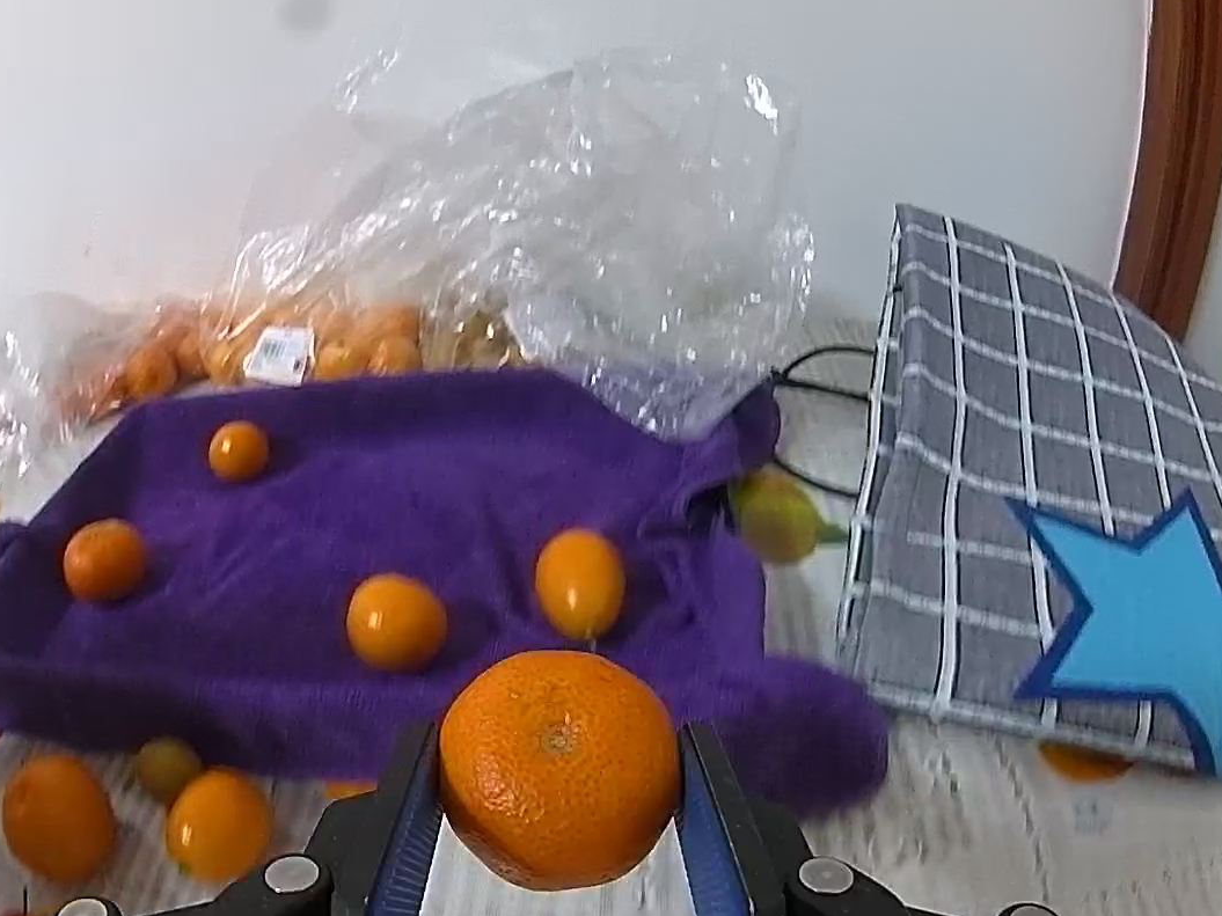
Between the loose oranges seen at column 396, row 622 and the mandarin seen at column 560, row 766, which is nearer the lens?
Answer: mandarin
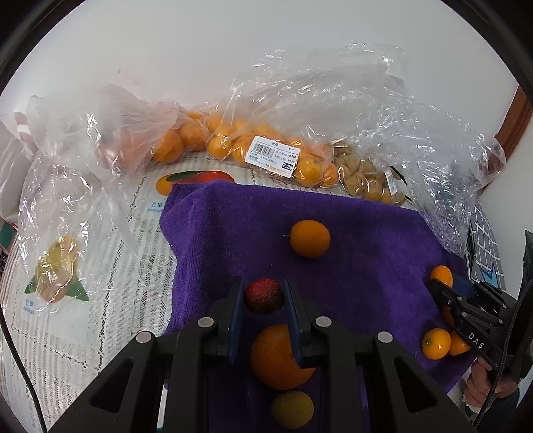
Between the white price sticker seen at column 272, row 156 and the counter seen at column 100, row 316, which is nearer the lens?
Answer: counter
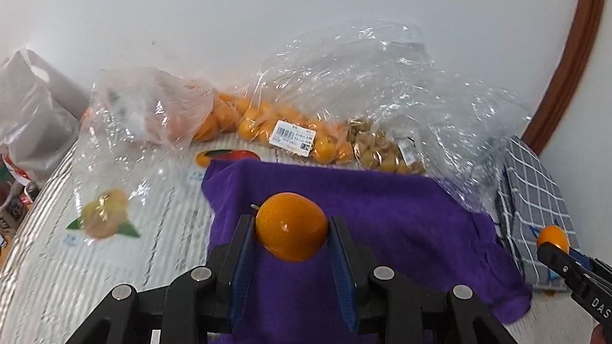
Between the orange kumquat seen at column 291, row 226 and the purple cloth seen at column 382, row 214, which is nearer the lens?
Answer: orange kumquat
